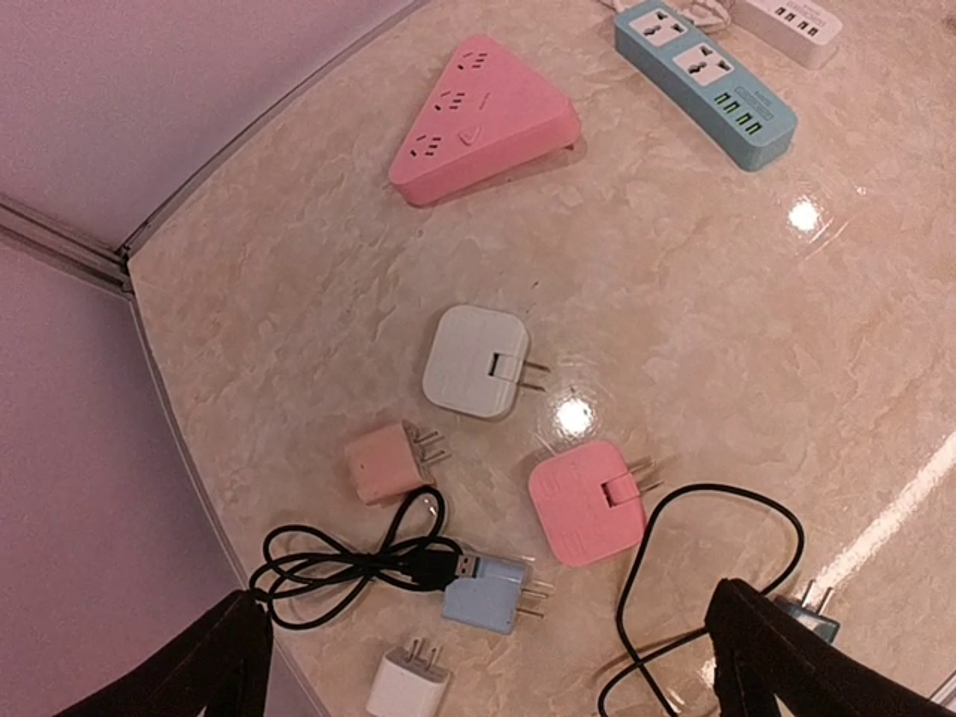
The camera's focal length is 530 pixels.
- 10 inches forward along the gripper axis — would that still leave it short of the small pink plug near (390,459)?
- no
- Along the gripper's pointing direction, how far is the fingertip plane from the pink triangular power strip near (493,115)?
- approximately 12.0 inches
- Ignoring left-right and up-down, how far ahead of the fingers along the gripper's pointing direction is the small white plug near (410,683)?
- approximately 4.0 inches
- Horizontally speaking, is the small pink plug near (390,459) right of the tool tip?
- no
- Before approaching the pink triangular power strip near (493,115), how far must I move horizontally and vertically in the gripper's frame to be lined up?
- right by 0.4 inches, up by 3.5 inches
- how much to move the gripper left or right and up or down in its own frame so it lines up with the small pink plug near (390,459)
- left by 2.1 inches, down by 4.0 inches
